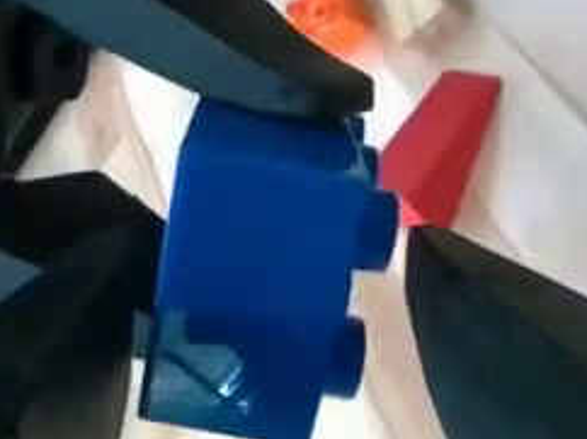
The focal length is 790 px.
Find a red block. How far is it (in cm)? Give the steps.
Location: (445, 134)
Edges: (399, 131), (476, 160)
Span in pixels = sqrt((476 - 399)**2 + (160 - 131)**2) = 82 px
Real span ~ 3.0 cm
Distance = focal length * real span / span in pixels = 790 * 3.0 / 82 = 28.9 cm
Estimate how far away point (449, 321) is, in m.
0.091
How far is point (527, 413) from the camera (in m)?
0.075
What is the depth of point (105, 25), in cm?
10.8
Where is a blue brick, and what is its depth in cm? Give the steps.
Location: (251, 280)
Edges: (245, 436), (297, 123)
Span in pixels = sqrt((297 - 245)**2 + (436 - 123)**2) = 317 px
Real span ~ 3.9 cm
Distance = focal length * real span / span in pixels = 790 * 3.9 / 317 = 9.7 cm
